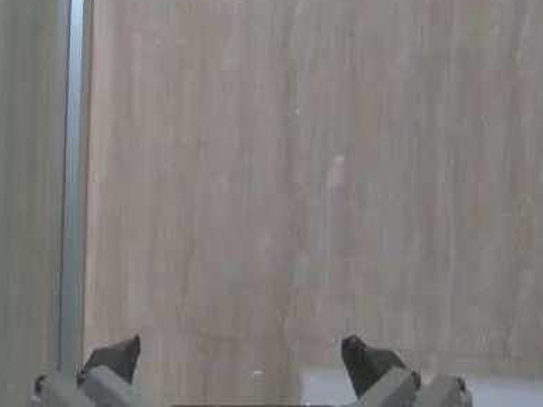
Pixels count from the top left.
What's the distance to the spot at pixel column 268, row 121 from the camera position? roughly 790 mm
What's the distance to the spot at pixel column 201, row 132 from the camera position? roughly 788 mm
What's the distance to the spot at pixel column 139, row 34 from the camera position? roughly 797 mm
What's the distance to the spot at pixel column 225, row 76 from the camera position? roughly 793 mm
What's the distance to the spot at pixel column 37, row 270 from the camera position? roughly 678 mm
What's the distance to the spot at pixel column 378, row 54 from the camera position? roughly 801 mm
